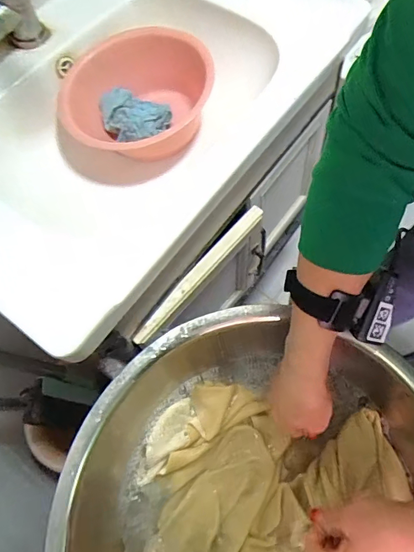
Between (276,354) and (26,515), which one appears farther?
(26,515)

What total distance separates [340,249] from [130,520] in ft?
1.19

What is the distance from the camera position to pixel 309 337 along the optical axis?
36.2cm

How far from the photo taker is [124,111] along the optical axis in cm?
64.6

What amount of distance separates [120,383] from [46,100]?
444 mm

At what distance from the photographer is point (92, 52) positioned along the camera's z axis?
0.63 metres

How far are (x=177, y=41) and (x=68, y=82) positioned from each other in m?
0.18

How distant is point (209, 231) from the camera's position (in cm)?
54.9

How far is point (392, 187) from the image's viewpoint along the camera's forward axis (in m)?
0.28

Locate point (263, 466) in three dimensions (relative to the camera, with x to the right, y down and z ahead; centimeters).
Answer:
(6.4, 20.4, 47.6)

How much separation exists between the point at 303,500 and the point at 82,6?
2.588 feet

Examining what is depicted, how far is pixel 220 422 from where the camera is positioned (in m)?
0.49

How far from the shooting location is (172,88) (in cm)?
65.6

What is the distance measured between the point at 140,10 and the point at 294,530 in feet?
2.29

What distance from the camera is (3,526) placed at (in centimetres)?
65.1

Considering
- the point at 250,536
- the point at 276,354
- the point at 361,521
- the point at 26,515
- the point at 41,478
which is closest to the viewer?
the point at 361,521

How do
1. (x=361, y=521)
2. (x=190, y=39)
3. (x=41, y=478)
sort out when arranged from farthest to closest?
(x=41, y=478) > (x=190, y=39) > (x=361, y=521)

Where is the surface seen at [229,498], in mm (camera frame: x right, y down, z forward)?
(26, 232, 468)

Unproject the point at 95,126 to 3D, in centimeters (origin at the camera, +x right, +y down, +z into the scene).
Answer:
(-16.7, -22.9, 63.8)

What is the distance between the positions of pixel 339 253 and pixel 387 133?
10.3cm

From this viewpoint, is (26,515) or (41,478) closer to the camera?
(26,515)

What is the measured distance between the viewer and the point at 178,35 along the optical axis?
617 millimetres

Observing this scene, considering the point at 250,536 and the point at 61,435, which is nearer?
the point at 250,536
